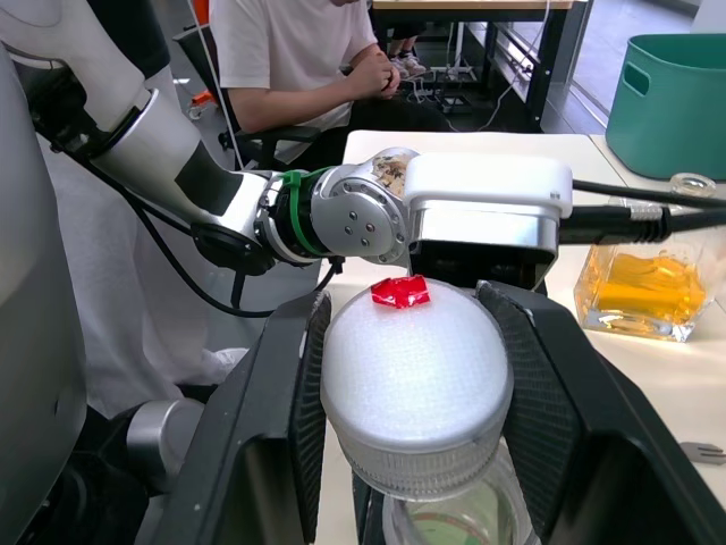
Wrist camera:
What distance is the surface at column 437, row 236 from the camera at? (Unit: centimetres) about 12.1 cm
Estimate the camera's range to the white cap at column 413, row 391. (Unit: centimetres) about 7.5 cm
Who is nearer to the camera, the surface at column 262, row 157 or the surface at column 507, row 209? the surface at column 507, row 209
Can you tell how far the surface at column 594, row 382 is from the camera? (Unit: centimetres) about 6.2 cm
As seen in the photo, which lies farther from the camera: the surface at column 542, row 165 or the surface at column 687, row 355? the surface at column 687, row 355
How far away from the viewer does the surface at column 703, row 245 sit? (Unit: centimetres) about 32.8 cm
